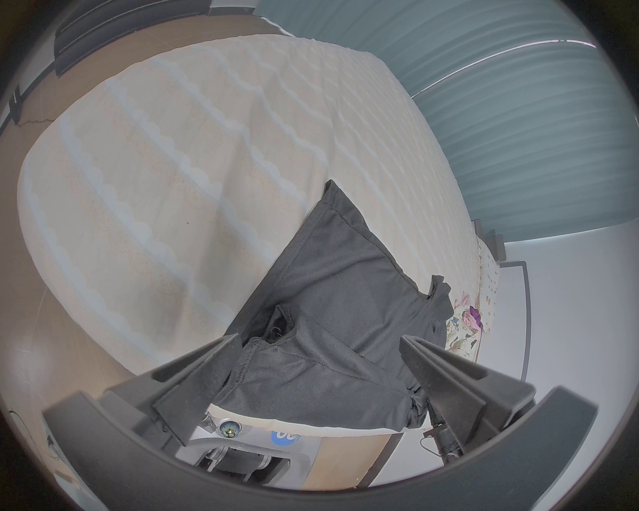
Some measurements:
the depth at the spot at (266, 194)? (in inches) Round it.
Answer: 7in
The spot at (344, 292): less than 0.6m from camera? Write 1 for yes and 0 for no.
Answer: 1
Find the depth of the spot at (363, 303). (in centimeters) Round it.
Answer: 24cm
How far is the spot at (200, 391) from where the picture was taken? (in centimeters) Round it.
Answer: 5cm
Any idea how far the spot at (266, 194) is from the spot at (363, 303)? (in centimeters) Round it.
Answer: 20cm
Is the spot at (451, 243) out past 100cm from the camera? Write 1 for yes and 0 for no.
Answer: 0
